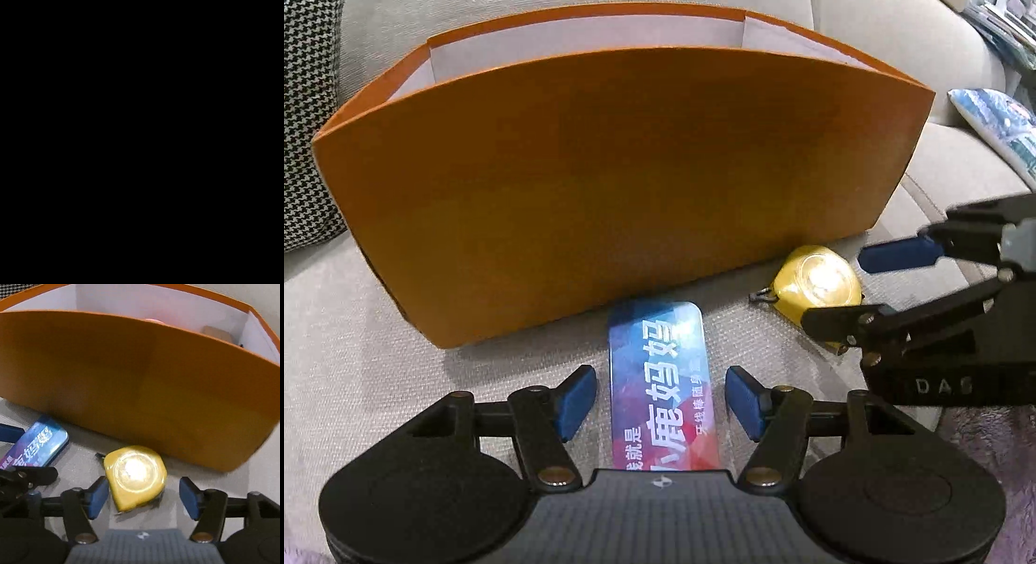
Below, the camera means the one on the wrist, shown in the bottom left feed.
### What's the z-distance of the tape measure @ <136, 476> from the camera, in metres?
About 0.131 metres.

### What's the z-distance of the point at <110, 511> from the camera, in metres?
About 0.148 metres.

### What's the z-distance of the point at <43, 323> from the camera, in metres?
About 0.118 metres.

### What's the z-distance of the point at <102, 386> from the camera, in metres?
About 0.145 metres.

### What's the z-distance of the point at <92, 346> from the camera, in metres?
About 0.122 metres.

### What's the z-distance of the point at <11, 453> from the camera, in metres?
About 0.156 metres.

